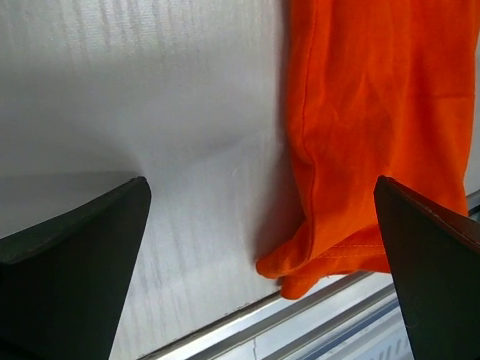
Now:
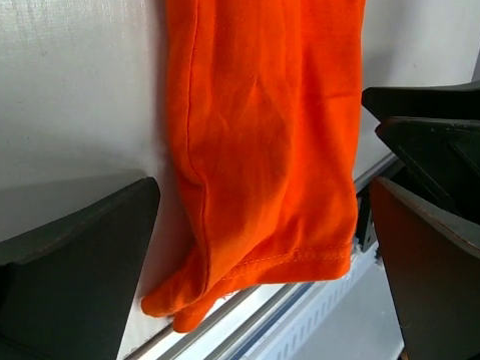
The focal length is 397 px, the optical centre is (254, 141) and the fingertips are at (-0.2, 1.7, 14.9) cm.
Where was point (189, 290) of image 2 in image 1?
[295, 257]
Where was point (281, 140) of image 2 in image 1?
[386, 133]
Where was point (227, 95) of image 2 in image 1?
[338, 89]
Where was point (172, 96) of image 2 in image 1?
[291, 89]
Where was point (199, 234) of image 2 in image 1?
[307, 209]
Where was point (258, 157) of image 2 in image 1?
[363, 147]
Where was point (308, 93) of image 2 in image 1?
[417, 93]
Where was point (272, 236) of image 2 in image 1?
[376, 225]
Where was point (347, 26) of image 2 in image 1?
[459, 30]
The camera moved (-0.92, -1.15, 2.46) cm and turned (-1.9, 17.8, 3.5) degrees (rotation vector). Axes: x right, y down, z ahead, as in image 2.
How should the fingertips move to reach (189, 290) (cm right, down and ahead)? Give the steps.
Match in image 1: (295, 257)
Lens distortion: small
Corrected for the turn = (295, 257) rotated by (1.9, -17.8, -3.5) degrees = (177, 245)
Shift in y = 245 - 290 = -45 px
Pixels from centre = 245 - 141 = 104 px
Depth = (focal length * move down - pixels from centre * move ahead) / shift = (397 * (-1.15) - 104 * 2.46) / (-45) = (-456.55 - 255.84) / (-45) = -712.39 / (-45) = 15.8 cm
Right of the camera = (x - centre x) * depth / focal length = (189 - 254) * 15.8 / 397 = -2.6 cm
Down from the camera = (y - centre y) * depth / focal length = (290 - 141) * 15.8 / 397 = 5.9 cm
From the fingertips = (right, down, depth) - fingertips = (-2.6, 5.9, 15.8) - (-0.2, 1.7, 14.9) = (-2.4, 4.2, 0.9) cm
Is that point where the fingertips would close? no
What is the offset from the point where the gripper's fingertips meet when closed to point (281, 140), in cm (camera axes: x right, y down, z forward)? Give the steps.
Match in image 1: (386, 133)
Lens distortion: small, but the shift is too small to rely on once the turn is undone
Depth ~ 16.9 cm
Right of the camera = (x - centre x) * depth / focal length = (281 - 254) * 16.9 / 397 = 1.1 cm
Down from the camera = (y - centre y) * depth / focal length = (140 - 141) * 16.9 / 397 = 0.0 cm
From the fingertips = (right, down, depth) - fingertips = (1.1, 0.0, 16.9) - (-0.2, 1.7, 14.9) = (1.3, -1.7, 2.0) cm
Is that point where the fingertips would close? no
